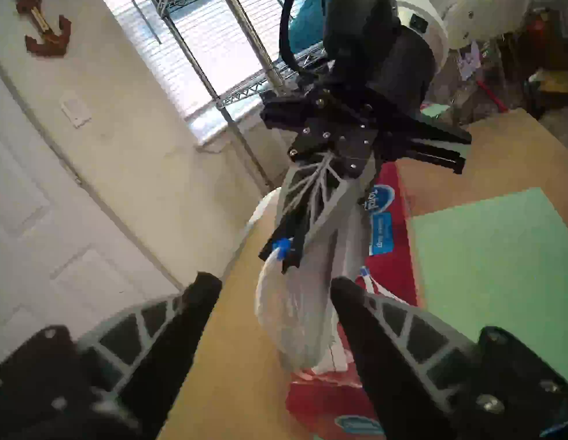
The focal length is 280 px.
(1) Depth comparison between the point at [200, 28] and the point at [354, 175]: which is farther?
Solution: The point at [200, 28]
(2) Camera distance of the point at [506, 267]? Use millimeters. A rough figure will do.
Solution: ~219 mm
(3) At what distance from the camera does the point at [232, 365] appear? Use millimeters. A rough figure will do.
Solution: ~274 mm
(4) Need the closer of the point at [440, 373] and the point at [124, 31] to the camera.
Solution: The point at [440, 373]
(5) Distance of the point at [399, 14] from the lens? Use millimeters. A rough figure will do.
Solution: ~178 mm
